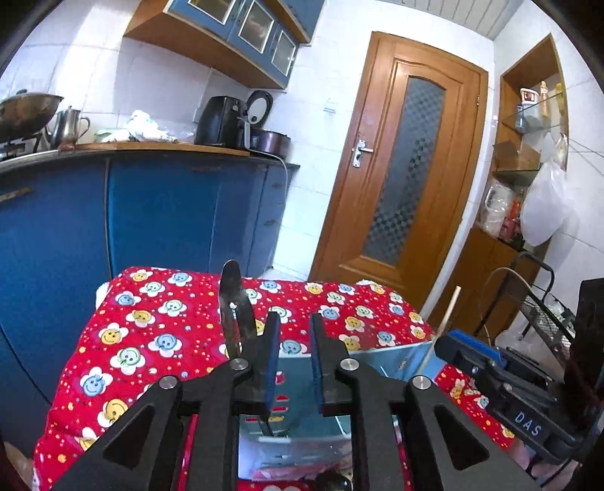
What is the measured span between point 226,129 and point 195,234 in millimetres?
557

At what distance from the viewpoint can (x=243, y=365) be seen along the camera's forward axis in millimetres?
74

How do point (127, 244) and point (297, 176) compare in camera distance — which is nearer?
point (127, 244)

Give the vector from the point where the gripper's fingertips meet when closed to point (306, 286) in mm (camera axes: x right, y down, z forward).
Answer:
(18, 17, 312)

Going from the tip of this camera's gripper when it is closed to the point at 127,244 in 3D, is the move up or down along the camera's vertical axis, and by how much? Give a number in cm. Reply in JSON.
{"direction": "up", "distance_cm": 7.4}

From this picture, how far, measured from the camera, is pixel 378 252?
147.6 centimetres

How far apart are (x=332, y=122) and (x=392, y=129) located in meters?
0.389

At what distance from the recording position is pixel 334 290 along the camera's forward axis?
453 mm

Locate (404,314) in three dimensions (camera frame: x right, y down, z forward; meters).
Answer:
(0.219, 0.112, 0.429)

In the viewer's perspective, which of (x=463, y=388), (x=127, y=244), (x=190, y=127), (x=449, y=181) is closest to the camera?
(x=463, y=388)

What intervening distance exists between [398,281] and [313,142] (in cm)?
108.5

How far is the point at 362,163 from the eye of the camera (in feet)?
4.312

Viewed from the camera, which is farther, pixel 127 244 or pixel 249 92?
pixel 249 92

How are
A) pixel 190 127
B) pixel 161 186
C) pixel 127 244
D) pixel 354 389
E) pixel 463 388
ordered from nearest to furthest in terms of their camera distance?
pixel 354 389
pixel 463 388
pixel 127 244
pixel 161 186
pixel 190 127

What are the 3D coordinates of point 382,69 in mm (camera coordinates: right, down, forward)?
(552, -1216, 1054)

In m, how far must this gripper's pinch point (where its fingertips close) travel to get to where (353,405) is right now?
0.073

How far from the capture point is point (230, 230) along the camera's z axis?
3.393ft

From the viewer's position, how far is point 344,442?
97mm

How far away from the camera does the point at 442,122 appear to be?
3.485 feet

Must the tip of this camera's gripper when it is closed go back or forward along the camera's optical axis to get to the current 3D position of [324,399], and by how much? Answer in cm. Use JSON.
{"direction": "back", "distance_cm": 6.7}

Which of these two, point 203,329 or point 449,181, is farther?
point 449,181

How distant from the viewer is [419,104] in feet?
3.519

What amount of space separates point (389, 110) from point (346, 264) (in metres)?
1.062

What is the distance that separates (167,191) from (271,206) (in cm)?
80.7

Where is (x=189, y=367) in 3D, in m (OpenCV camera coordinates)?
(-0.117, 0.119, 0.216)

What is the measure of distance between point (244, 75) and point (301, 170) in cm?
75.5

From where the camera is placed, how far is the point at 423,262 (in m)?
1.386
